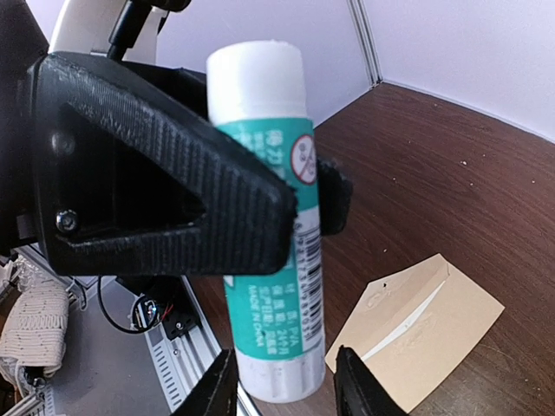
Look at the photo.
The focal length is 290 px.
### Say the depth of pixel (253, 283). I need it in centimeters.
It's roughly 5.7 cm from the lens.

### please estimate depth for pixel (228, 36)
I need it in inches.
21.5 in.

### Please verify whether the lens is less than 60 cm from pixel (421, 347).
yes

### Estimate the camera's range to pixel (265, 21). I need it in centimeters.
Somewhere near 57.0 cm.

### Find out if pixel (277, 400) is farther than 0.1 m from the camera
no

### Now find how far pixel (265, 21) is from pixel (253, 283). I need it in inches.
My estimate is 26.4 in.

